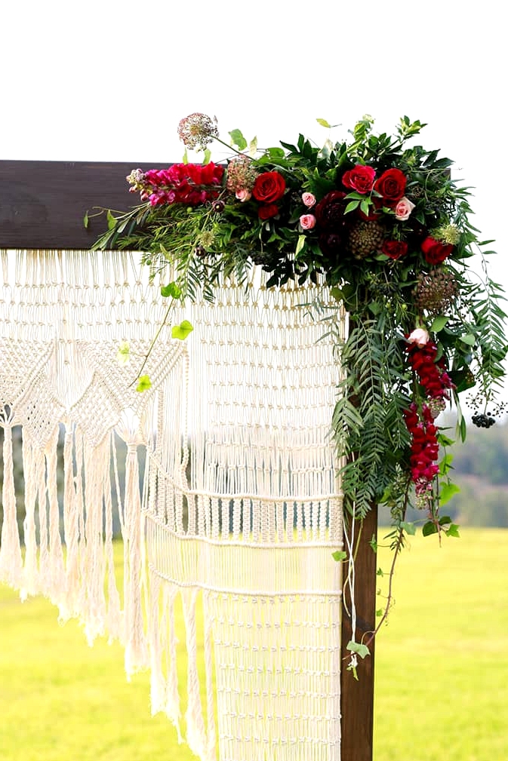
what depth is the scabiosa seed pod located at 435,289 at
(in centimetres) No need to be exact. 156 centimetres
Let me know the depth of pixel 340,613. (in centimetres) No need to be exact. 165 centimetres
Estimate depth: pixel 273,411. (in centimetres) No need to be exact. 165 centimetres
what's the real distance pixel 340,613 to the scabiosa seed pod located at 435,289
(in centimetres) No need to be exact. 51 centimetres
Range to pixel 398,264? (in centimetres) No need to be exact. 159 centimetres
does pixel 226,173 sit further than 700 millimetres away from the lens yep
